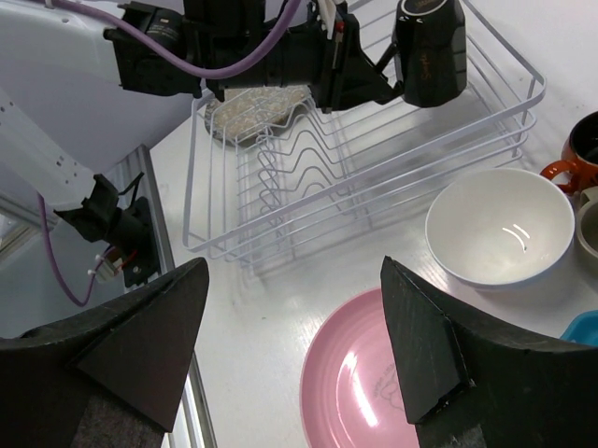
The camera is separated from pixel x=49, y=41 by 33.4 centimetres.
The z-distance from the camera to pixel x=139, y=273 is 61.1 centimetres.
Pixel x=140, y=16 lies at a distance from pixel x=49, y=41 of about 8.5 centimetres.
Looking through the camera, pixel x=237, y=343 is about 46.5 centimetres away.
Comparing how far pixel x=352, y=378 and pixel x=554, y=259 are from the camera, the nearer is pixel x=554, y=259.
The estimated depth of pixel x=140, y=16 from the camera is 34.6 centimetres.
